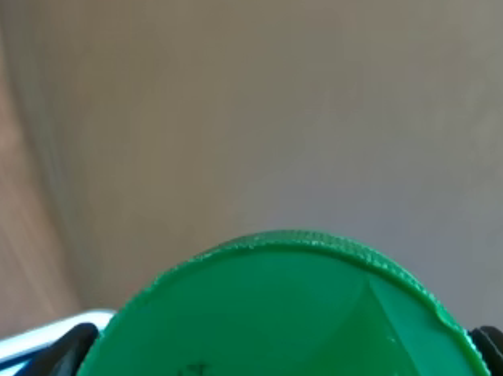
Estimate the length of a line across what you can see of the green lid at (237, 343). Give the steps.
True size ≈ 5.3 cm
Endpoints: (97, 343), (470, 343)
Apparent size = 470 - 97 = 373 px
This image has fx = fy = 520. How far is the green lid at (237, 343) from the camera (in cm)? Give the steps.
Distance from the camera = focal length × true size / apparent size = 520 × 5.3 / 373 = 7.4 cm
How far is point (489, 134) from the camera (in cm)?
23.1
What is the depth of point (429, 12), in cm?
24.7
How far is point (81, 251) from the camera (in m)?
0.371
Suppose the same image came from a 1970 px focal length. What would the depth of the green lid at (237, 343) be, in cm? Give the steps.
Distance from the camera = focal length × true size / apparent size = 1970 × 5.3 / 373 = 28.0 cm
